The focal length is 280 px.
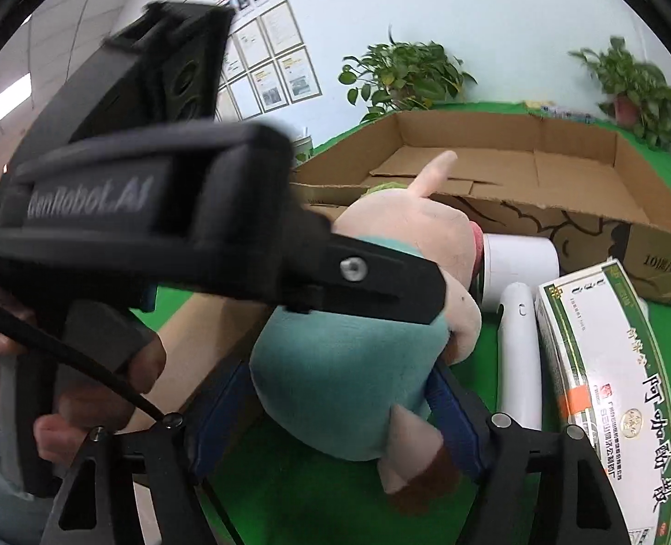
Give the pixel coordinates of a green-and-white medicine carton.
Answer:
(610, 373)

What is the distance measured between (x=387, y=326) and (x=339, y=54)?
166.9 cm

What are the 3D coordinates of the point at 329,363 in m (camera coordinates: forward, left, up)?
(0.107, 0.002, -0.035)

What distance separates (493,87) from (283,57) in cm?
125.9

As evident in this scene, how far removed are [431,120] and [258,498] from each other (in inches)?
27.09

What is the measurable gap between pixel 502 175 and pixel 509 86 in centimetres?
97.5

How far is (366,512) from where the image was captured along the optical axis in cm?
12.9

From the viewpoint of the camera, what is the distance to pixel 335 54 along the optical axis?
124.5 centimetres

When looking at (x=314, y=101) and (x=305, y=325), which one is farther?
(x=314, y=101)

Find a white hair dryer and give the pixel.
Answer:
(518, 336)

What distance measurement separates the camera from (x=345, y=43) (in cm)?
116.6

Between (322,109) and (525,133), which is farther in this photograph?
(322,109)

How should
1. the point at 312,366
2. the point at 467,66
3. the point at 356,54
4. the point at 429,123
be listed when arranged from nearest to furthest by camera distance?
the point at 312,366, the point at 429,123, the point at 467,66, the point at 356,54

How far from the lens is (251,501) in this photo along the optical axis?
0.489 feet

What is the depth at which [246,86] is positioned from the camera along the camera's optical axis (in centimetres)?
171.1

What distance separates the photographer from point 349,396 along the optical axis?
10.8 centimetres

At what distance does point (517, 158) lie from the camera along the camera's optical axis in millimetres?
435

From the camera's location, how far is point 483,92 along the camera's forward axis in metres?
0.984

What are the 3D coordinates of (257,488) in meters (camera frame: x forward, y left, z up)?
(0.157, 0.057, -0.156)
